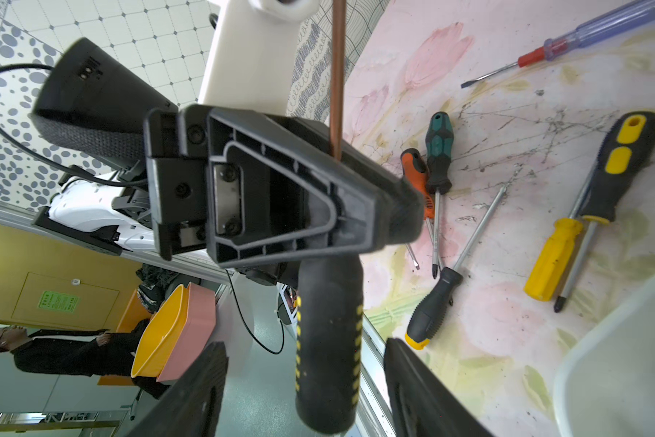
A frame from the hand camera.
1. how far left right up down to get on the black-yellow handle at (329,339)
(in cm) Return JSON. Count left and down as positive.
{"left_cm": -0.9, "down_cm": -1.2}
